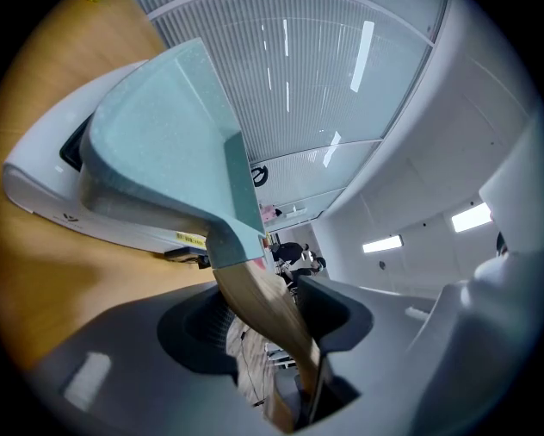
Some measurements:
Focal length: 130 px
Quick check: how far is the handle at <260, 308> from the point at <339, 152>? Reply in plain English.
=> Straight-line distance, the handle at <260, 308> to the point at <339, 152>: 151.1 cm.
